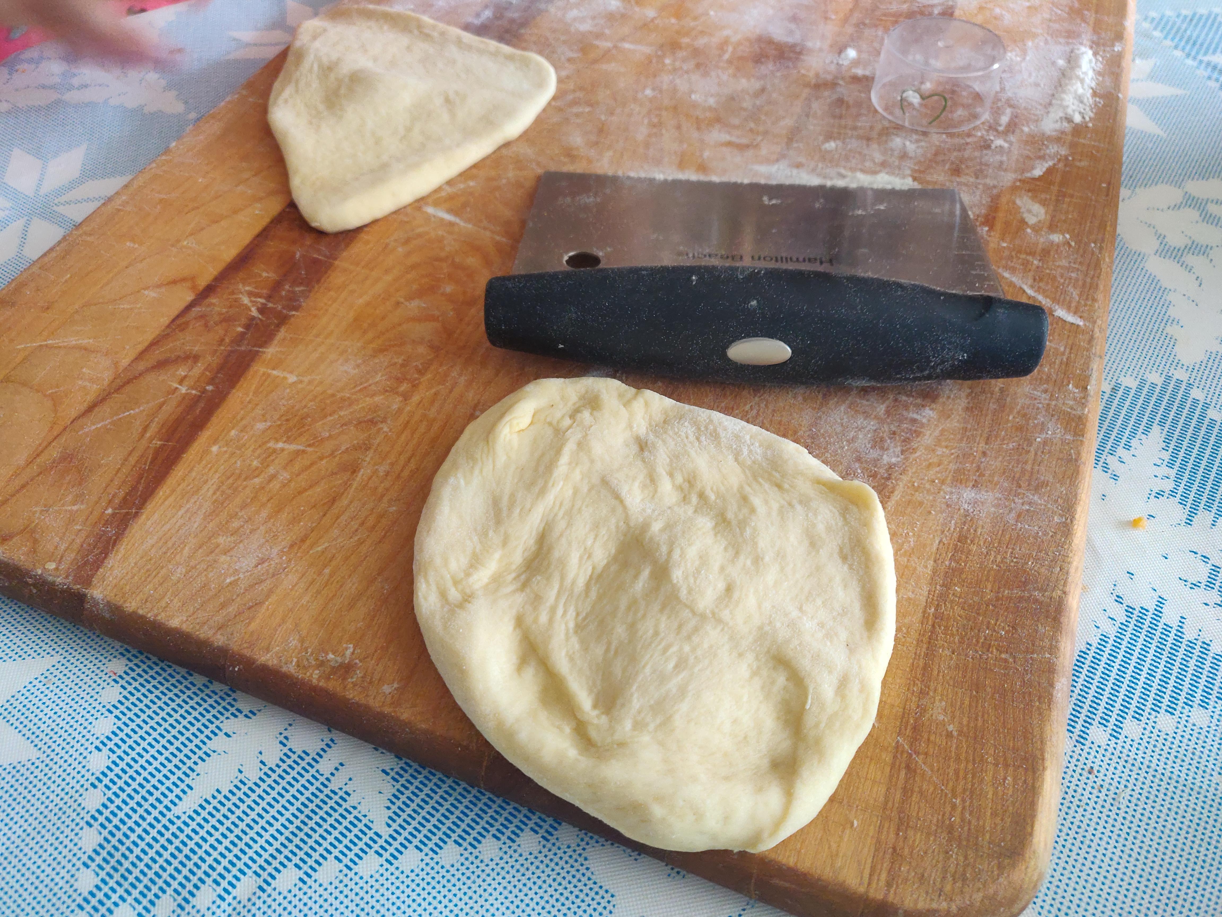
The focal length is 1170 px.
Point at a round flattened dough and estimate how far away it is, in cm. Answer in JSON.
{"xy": [658, 610], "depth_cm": 27.6}
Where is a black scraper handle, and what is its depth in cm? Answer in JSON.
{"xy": [763, 310], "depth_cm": 31.1}
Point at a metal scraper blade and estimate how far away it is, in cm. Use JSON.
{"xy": [755, 228], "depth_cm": 35.8}
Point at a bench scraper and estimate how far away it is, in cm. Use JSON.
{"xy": [758, 285], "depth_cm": 31.3}
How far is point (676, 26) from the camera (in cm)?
44.7
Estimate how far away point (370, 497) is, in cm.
31.3
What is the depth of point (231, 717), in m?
0.30
